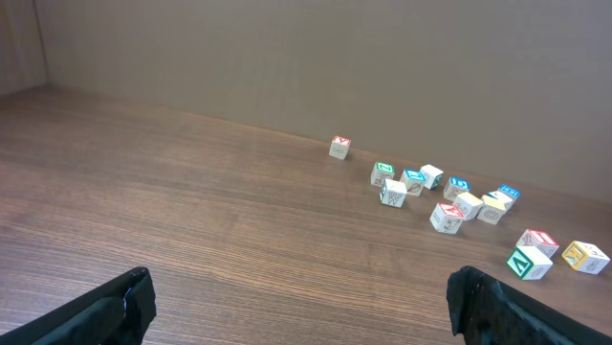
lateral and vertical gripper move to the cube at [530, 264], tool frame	right: 10.6 inches, down: 7.5 inches
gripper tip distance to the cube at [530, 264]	15.6 inches
